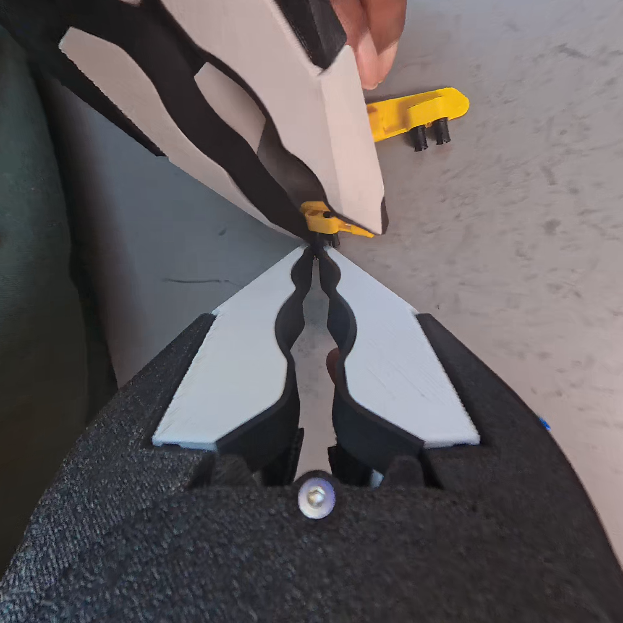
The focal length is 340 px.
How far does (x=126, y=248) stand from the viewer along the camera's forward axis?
20.7cm

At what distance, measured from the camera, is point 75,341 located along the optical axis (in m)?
0.205

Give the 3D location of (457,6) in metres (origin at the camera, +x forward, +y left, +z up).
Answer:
(0.106, -0.051, 0.107)

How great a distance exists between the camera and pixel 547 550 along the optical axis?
52 millimetres

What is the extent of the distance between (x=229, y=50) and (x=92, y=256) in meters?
0.193

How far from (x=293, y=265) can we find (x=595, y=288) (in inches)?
4.20

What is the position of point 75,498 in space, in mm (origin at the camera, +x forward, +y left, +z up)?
(59, 38, -30)

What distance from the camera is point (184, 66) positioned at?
0.322 ft

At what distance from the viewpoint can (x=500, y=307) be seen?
131 millimetres

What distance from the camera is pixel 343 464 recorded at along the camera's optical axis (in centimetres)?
17.9

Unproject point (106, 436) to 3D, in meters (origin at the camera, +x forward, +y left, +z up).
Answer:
(0.068, 0.039, -0.023)

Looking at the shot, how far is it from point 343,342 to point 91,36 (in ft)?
0.363

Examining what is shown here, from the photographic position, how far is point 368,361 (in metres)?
0.081

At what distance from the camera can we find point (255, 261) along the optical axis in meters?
0.171

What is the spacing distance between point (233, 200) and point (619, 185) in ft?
0.438

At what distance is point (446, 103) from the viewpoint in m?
0.112

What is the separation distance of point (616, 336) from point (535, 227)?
4.7 centimetres
